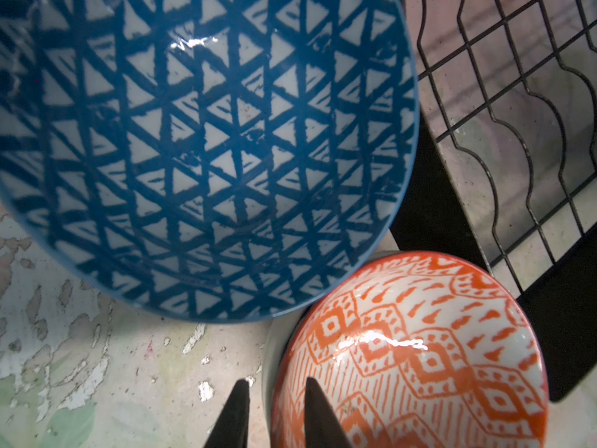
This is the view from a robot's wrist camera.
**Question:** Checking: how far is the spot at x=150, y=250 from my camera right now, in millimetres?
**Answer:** 76 mm

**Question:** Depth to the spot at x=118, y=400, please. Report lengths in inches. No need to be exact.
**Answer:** 5 in

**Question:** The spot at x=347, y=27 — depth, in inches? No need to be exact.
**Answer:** 4 in

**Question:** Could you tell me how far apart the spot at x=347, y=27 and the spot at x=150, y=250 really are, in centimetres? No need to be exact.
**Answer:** 10 cm

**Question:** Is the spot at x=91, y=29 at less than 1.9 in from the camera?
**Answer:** No

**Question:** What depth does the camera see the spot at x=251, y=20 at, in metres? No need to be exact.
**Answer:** 0.10 m

